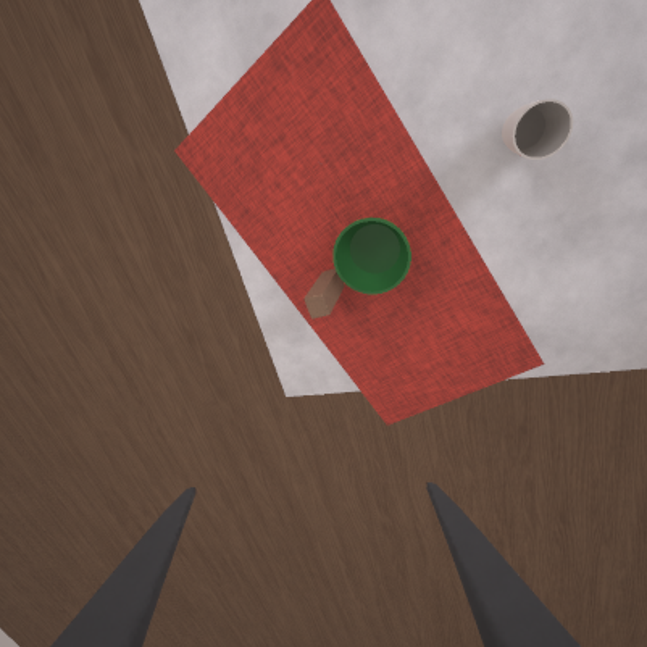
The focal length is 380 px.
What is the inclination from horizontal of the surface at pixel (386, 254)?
0 degrees
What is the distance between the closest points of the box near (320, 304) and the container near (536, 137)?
215 millimetres
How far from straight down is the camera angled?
30 degrees
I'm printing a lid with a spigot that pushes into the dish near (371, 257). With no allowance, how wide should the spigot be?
81 millimetres
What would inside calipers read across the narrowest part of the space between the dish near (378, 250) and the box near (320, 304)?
8 millimetres
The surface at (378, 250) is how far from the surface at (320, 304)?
105 millimetres
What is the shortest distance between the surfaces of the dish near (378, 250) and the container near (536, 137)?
120 millimetres
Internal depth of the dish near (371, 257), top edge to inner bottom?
33 millimetres
